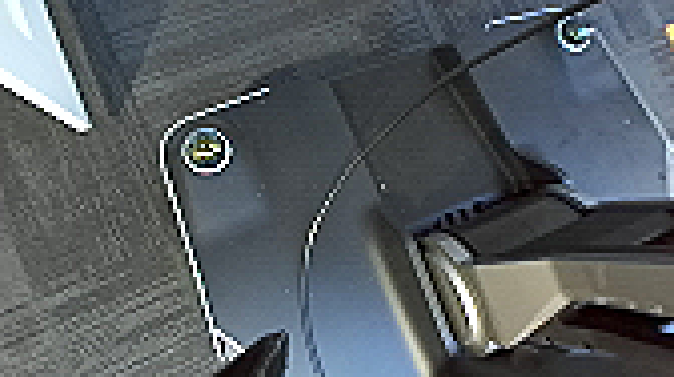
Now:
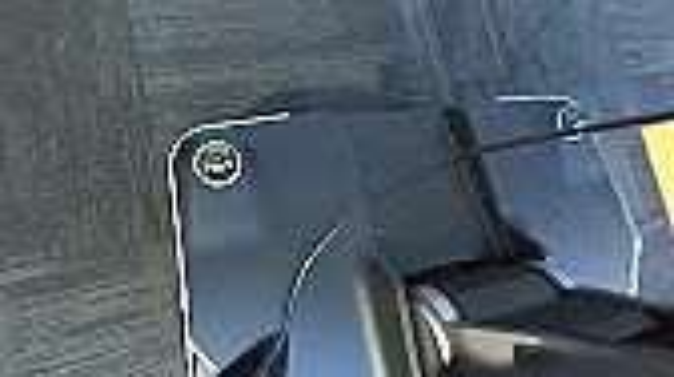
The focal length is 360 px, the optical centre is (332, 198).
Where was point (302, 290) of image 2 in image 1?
[313, 260]
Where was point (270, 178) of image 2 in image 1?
[261, 156]
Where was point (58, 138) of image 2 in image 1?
[67, 163]
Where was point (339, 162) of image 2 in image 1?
[328, 126]
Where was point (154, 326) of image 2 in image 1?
[194, 323]
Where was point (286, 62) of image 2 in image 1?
[268, 41]
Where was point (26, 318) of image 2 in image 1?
[78, 335]
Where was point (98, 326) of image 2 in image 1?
[144, 331]
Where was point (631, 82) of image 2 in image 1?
out of view
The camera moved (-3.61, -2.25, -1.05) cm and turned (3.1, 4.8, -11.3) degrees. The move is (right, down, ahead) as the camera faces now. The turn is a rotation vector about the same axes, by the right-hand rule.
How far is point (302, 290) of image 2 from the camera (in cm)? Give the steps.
Same point in image 1: (313, 260)
Lens distortion: small
With the camera's turn undone = (313, 260) rotated by (-3.1, -4.8, 11.3) degrees = (268, 273)
Parallax in x = 268 - 302 = -34 px
Pixels from centre = 268 - 332 = -64 px
Depth = (focal length × move right - pixels from centre × move ahead) / parallax = (360 × (-3.61) - (-64) × (-1.05)) / (-34) = (-1299.6 - 67.2) / (-34) = -1366.8 / (-34) = 40.2 cm
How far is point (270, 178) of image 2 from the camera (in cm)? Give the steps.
Same point in image 1: (261, 156)
Lens distortion: small
With the camera's turn undone = (261, 156) rotated by (-3.1, -4.8, 11.3) degrees = (238, 159)
Parallax in x = 238 - 270 = -32 px
Pixels from centre = 238 - 332 = -94 px
Depth = (focal length × move right - pixels from centre × move ahead) / parallax = (360 × (-3.61) - (-94) × (-1.05)) / (-32) = (-1299.6 - 98.7) / (-32) = -1398.3 / (-32) = 43.7 cm
